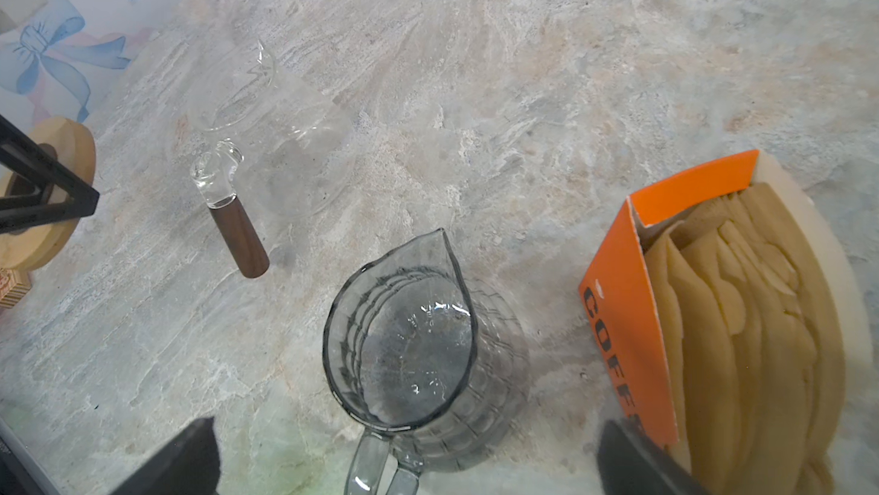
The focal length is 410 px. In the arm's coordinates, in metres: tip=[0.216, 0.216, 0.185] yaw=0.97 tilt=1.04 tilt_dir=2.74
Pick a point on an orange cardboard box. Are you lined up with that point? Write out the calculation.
Orange cardboard box: at (616, 291)
Spot straight below the gripper: (501, 456)
Gap right in the image ≈ 0.069 m
Gap up in the image ≈ 0.060 m
Image right, in the arm's axes = (cos(yaw), sin(yaw)) = (cos(0.97), sin(0.97)) = (0.565, 0.825)
Image up, in the arm's axes = (-sin(yaw), cos(yaw)) = (-0.825, 0.565)
Move = gap right · image right + gap up · image up = 0.069 · (0.565, 0.825) + 0.060 · (-0.825, 0.565) = (-0.011, 0.091) m
New position = tip + move = (0.216, 0.216) + (-0.011, 0.091) = (0.205, 0.307) m
Distance to move = √((-0.011)² + 0.091²) = 0.092 m
Lined up (within 0.02 m)? 0.092 ≥ 0.02, so no
